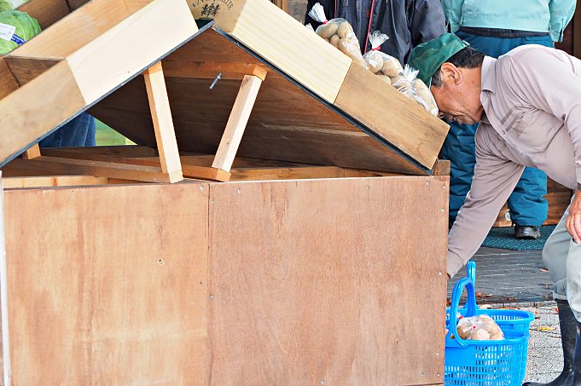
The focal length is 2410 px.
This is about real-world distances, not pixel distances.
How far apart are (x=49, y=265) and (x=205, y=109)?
5.13 ft

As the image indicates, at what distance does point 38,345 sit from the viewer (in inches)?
241

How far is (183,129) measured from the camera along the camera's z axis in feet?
26.6

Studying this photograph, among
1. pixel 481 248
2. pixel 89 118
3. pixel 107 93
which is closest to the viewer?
pixel 107 93

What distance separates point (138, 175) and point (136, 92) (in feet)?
3.22

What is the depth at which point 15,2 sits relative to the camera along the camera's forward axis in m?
7.19

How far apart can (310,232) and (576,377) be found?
1.04m

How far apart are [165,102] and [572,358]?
6.11ft

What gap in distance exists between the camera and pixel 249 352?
660 cm

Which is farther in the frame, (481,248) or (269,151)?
(481,248)

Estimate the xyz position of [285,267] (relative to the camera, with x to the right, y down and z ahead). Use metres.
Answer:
(-0.01, 0.21, 6.64)

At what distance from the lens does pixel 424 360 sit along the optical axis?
7.01 meters

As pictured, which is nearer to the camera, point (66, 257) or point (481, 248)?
point (66, 257)

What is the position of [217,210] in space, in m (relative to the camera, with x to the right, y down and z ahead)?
(-0.19, 0.05, 6.47)

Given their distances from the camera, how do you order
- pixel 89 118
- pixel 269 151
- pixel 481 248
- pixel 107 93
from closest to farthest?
pixel 107 93, pixel 269 151, pixel 89 118, pixel 481 248

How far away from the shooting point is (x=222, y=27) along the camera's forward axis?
250 inches

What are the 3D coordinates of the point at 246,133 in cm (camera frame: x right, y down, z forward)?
(-14, -19, 771)

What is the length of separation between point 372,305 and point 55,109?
1.32 metres

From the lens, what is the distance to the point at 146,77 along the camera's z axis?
6.33 meters

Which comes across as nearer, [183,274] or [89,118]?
[183,274]

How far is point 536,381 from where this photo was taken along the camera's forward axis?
26.3ft

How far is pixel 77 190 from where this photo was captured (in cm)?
614

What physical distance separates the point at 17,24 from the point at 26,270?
94cm
